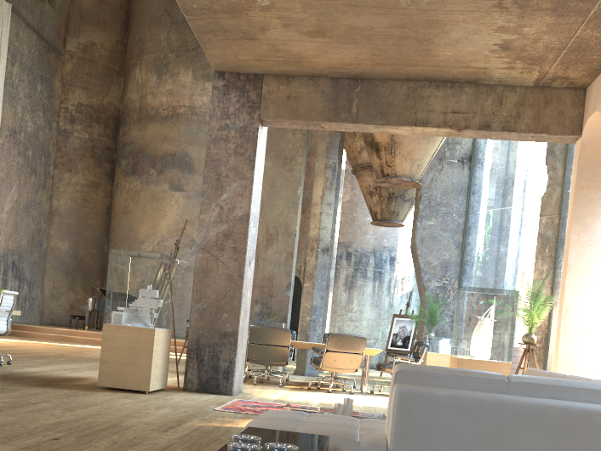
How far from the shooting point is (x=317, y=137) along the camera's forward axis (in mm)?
23350

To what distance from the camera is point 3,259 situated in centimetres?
2051

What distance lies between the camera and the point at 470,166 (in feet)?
50.6

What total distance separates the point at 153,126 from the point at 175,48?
2.41 m

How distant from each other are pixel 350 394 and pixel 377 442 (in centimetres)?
773

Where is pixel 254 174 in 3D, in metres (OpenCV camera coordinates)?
(-0.56, -0.60, 9.10)

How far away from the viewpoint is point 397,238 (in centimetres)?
2261

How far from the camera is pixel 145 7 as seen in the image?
24497 millimetres

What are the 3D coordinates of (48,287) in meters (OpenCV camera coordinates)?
(-7.98, 1.91, 23.22)

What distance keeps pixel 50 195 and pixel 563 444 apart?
875 inches

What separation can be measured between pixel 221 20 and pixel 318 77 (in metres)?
1.72

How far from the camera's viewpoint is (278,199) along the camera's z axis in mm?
16140

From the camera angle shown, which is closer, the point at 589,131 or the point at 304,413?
the point at 304,413

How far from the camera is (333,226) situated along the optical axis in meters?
17.1

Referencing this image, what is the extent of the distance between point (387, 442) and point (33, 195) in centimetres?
2076

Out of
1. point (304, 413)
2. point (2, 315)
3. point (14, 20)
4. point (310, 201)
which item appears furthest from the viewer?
point (310, 201)

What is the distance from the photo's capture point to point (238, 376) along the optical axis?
905cm

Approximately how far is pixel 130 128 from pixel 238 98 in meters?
15.6

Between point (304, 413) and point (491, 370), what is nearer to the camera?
point (304, 413)

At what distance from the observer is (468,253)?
83.0ft

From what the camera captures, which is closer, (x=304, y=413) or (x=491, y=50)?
(x=304, y=413)

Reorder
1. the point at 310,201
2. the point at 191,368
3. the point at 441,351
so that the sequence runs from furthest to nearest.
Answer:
the point at 441,351, the point at 310,201, the point at 191,368

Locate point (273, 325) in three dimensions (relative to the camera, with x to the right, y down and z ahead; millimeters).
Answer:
(-1391, 5204, 38879)
